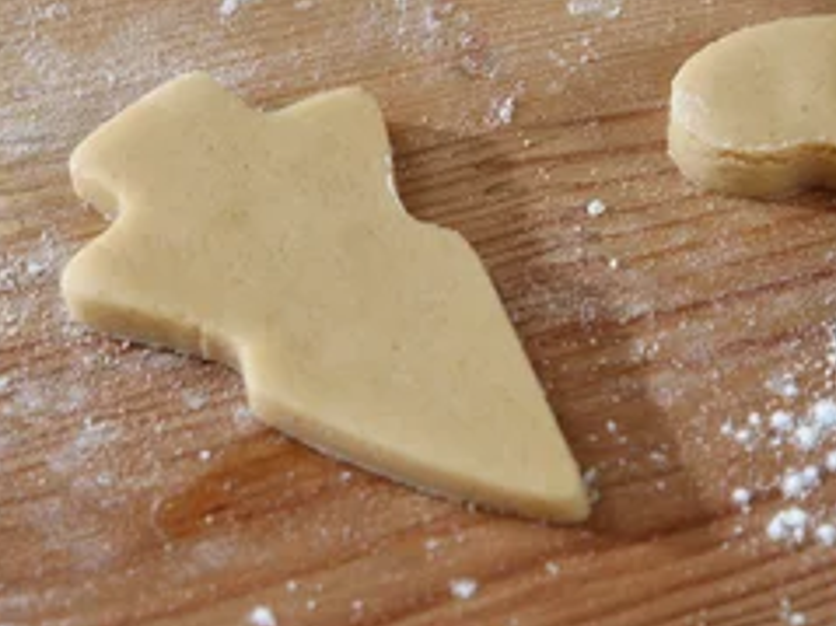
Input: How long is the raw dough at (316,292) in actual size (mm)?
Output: 72
